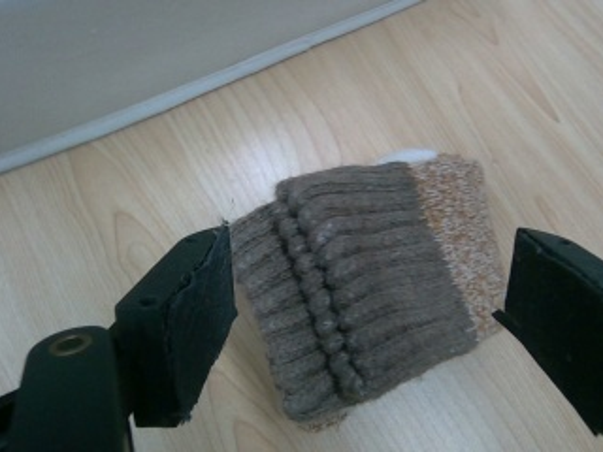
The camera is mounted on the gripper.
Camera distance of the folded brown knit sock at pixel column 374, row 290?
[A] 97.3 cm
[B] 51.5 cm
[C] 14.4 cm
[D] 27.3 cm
[C]
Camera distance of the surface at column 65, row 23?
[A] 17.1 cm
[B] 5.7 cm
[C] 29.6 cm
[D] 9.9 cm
[A]
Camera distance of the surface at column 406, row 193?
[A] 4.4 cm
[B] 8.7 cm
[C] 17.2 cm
[C]
